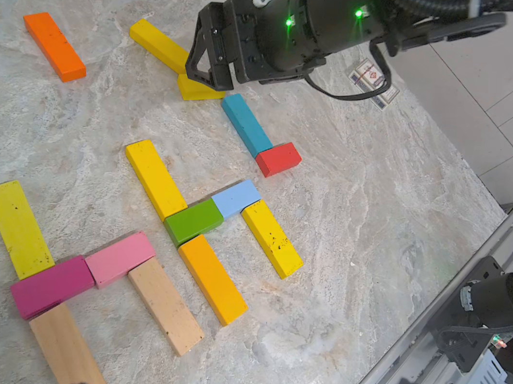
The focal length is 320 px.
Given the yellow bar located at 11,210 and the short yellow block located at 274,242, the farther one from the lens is the short yellow block.
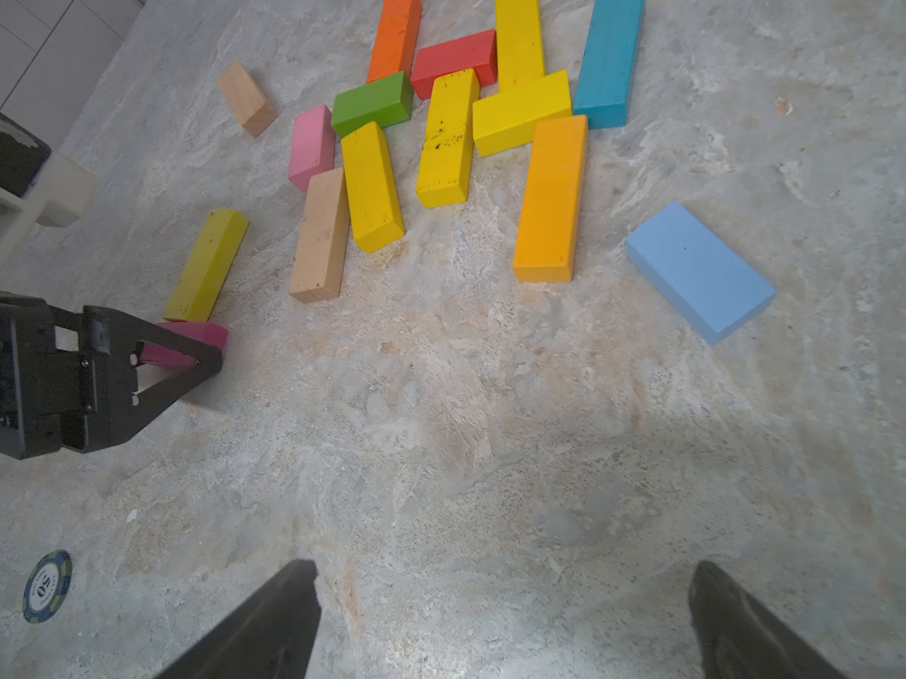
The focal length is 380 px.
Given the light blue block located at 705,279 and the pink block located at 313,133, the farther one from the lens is the pink block.
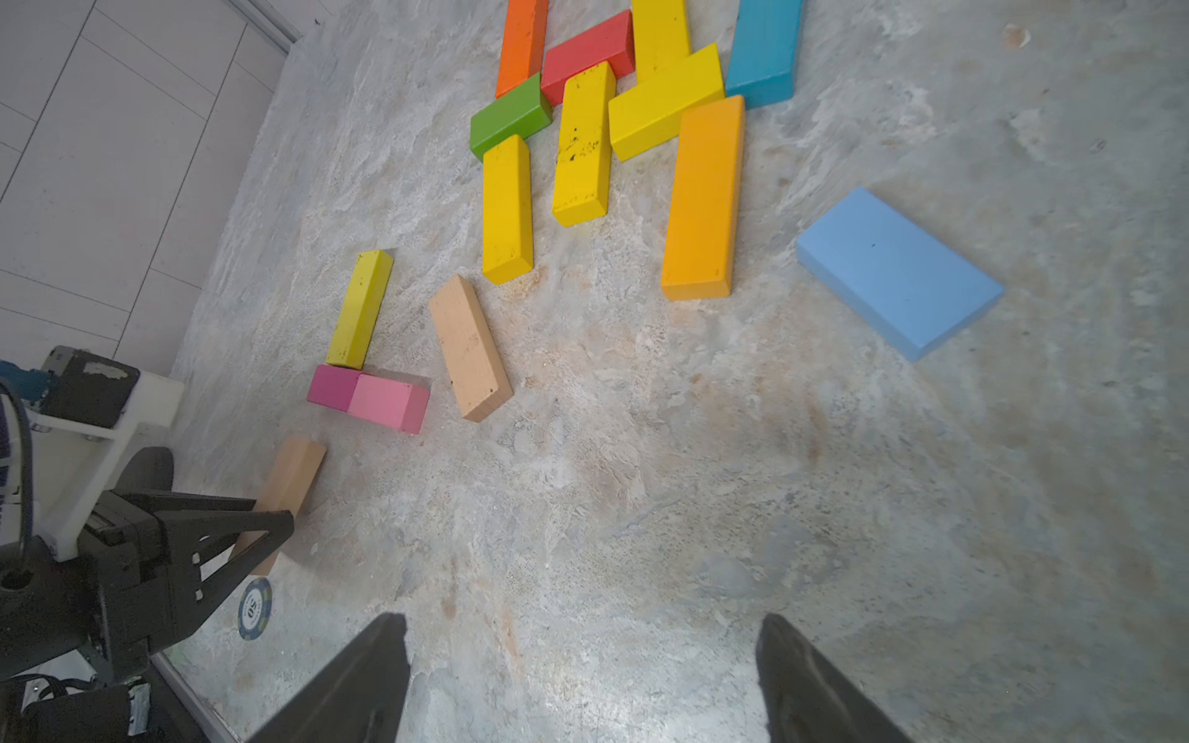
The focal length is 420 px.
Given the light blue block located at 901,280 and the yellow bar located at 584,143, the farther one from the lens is the yellow bar.
